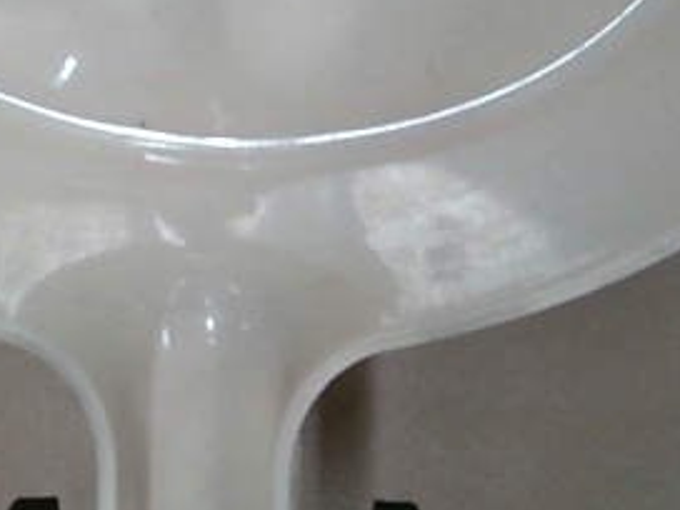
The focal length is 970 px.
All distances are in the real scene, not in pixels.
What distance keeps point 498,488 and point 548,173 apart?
88 millimetres

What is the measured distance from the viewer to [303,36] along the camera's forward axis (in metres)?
0.174

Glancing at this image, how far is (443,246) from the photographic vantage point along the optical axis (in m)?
0.161

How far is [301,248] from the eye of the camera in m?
0.167

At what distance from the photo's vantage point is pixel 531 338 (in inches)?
8.17

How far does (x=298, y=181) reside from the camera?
17.4 cm

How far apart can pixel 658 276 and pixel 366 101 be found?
7.3 centimetres

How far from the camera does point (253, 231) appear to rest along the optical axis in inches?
6.64

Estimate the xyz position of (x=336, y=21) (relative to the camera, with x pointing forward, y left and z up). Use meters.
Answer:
(0.173, 0.001, 0.042)

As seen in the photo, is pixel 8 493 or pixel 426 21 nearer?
pixel 426 21

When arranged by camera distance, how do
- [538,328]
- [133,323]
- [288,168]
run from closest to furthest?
[133,323]
[288,168]
[538,328]

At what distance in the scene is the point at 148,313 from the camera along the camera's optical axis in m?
0.157

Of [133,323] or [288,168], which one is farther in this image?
[288,168]

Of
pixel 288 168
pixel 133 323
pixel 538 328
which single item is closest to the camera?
pixel 133 323

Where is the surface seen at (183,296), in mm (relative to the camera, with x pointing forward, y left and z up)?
(160, 26, -7)

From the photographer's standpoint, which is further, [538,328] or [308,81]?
[538,328]

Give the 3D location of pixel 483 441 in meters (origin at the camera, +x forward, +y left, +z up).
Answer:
(0.216, -0.031, -0.041)

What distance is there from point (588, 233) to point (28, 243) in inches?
3.52

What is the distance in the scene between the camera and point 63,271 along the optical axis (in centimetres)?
15.6

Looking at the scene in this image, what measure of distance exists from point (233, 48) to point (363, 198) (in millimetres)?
36

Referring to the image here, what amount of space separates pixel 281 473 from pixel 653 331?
9.4 cm

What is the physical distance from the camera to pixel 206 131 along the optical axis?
7.01 inches

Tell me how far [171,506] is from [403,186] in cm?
6.7
